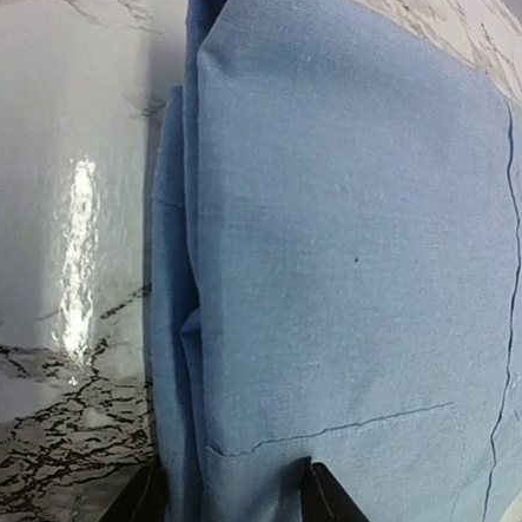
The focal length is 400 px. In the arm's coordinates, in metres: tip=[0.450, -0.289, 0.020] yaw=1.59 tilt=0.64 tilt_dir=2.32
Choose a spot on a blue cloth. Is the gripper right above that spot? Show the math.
Blue cloth: at (367, 218)
Where the gripper would land: (232, 483)
Error right in the image ≈ 0.033 m
Error up in the image ≈ 0.067 m
Image right, in the arm's axes = (cos(yaw), sin(yaw)) = (cos(1.59), sin(1.59)) = (-0.019, 1.000)
Image up, in the arm's axes = (-sin(yaw), cos(yaw)) = (-1.000, -0.019)
Move = error right × image right + error up × image up = 0.033 × (-0.019, 1.000) + 0.067 × (-1.000, -0.019) = (-0.068, 0.032) m
Goal = tip + move = (0.450, -0.289) + (-0.068, 0.032) = (0.382, -0.257) m
Distance to move = √((-0.068)² + 0.032²) = 0.075 m
Lined up (within 0.02 m)? 0.075 ≥ 0.02, so no
